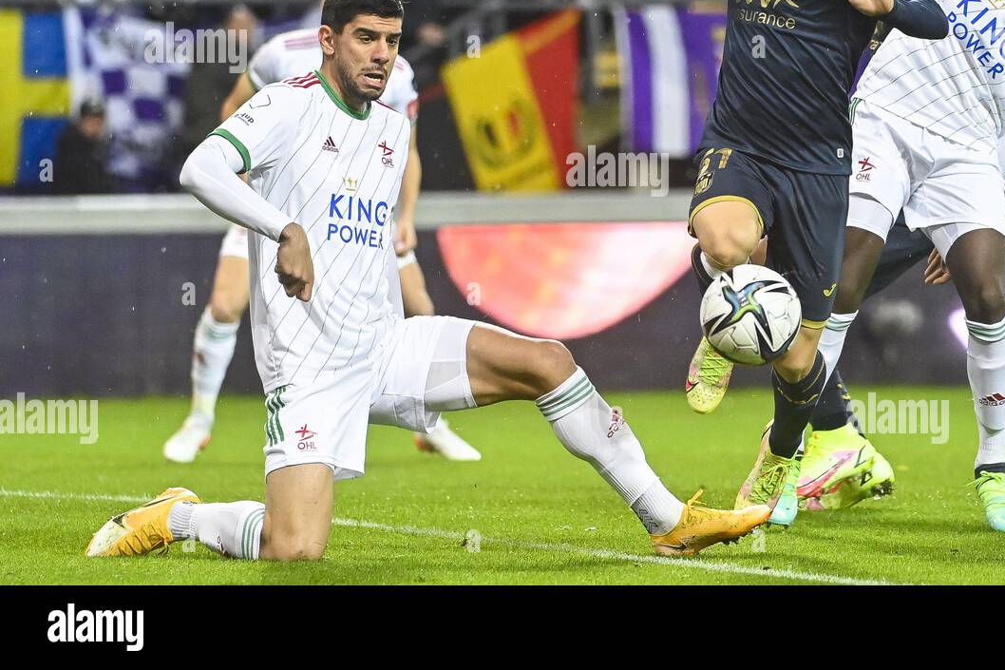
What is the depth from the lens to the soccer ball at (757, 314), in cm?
557.4
